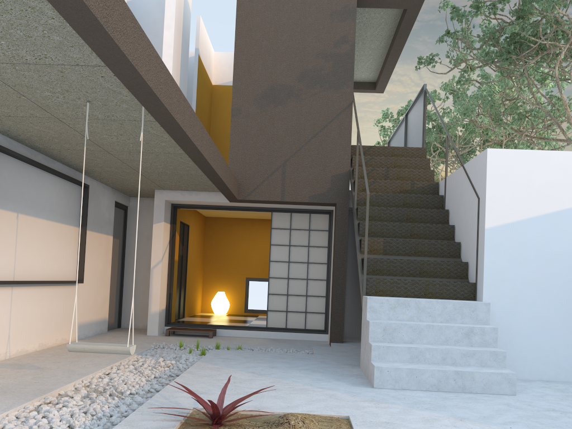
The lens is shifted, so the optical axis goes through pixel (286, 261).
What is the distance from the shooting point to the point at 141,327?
818cm

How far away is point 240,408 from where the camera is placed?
10.7 feet

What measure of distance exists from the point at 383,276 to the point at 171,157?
8.57ft

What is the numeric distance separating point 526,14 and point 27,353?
7436 mm

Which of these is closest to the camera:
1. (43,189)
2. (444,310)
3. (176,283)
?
(444,310)

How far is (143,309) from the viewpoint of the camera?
819 centimetres

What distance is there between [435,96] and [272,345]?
9.63 meters

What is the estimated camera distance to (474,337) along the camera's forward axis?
4445 millimetres

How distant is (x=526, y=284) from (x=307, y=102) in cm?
396

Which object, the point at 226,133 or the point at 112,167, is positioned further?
the point at 226,133

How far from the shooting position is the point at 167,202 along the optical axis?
7.58 meters

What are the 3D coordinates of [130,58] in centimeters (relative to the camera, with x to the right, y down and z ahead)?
(-82, -107, 261)

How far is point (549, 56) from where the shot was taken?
6.91 metres

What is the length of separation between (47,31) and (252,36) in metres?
5.04

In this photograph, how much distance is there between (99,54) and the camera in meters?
2.55

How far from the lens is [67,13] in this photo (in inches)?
85.0

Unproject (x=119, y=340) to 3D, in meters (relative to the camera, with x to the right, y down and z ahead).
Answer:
(-2.25, 1.07, 6.66)

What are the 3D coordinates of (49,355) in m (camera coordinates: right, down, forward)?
(-2.52, 1.01, 5.26)

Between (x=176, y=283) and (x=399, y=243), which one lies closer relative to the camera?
(x=399, y=243)

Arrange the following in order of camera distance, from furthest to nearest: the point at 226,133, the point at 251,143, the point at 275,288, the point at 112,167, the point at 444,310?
the point at 226,133 → the point at 275,288 → the point at 251,143 → the point at 112,167 → the point at 444,310

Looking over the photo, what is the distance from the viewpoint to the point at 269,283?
780cm

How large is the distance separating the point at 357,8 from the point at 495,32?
2.12m

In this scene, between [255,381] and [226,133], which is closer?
[255,381]
